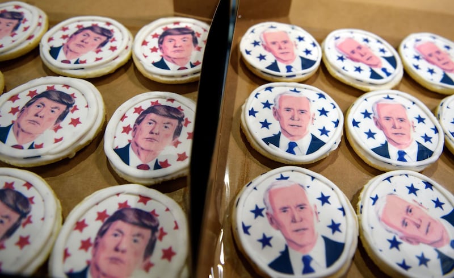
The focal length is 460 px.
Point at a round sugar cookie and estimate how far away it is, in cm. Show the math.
Location: (291, 122)
Opposite edges: (242, 112), (341, 132)
Size in the image = √((341 - 242)² + (132 - 112)²) = 101 px
Physical size ≈ 7.5 cm
Depth = focal length × physical size / size in the image = 460 × 7.5 / 101 = 34.2 cm
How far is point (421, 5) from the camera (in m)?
0.450
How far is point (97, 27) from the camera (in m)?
0.389
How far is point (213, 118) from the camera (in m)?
0.254
